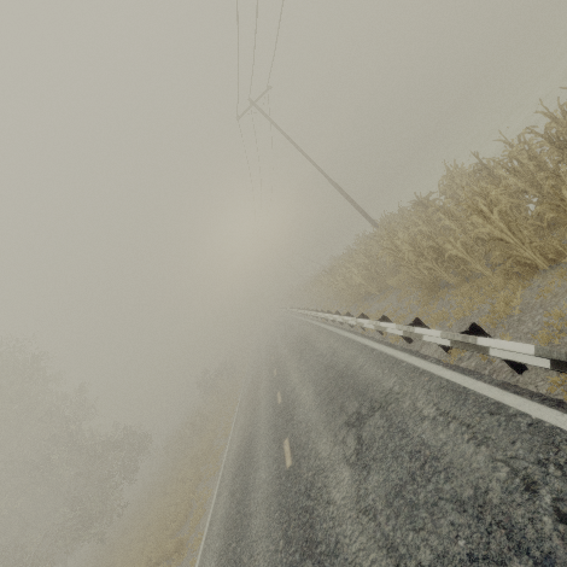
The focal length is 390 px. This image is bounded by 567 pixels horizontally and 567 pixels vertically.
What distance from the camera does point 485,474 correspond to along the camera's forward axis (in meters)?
4.45

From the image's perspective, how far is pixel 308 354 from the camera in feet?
59.1

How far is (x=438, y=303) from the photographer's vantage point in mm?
9801

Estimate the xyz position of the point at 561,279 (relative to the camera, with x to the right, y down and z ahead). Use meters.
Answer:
(4.41, -0.09, 6.16)

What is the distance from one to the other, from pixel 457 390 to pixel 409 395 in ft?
4.09

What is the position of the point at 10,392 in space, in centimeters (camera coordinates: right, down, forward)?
(-1859, 731, 2702)

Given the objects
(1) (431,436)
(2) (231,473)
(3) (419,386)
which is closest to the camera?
(1) (431,436)

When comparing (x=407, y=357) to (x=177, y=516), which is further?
(x=177, y=516)

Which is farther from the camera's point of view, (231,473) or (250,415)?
(250,415)

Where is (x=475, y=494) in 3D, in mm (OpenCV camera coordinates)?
(2063, 2231, 4371)

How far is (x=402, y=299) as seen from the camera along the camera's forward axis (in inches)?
498

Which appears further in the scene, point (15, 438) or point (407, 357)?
point (15, 438)

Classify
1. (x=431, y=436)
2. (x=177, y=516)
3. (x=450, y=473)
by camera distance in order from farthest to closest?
1. (x=177, y=516)
2. (x=431, y=436)
3. (x=450, y=473)

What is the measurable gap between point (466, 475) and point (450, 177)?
10183 mm

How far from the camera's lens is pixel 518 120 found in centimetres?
2024

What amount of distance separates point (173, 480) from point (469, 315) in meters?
22.0

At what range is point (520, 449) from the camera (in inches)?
170

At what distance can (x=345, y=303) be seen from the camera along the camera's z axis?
20551 mm

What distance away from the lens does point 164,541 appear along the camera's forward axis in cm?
1473

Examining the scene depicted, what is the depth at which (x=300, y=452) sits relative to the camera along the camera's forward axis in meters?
9.56

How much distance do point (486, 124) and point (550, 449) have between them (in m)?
33.1
